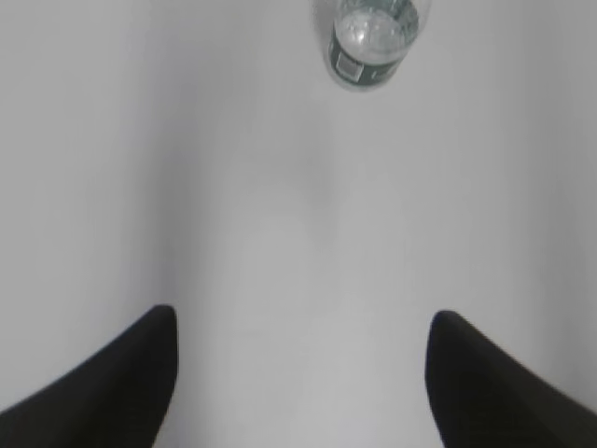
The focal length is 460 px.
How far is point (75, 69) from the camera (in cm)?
41.2
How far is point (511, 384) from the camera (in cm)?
8.5
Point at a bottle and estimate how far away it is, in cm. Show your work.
Position in the image: (374, 35)
Edges: (330, 43), (412, 43)
Size in the image = 412 - 330 = 82 px
Real size: about 6.5 cm
Distance = focal length * real size / size in the image = 460 * 6.5 / 82 = 36.5 cm
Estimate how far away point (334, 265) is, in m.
0.396
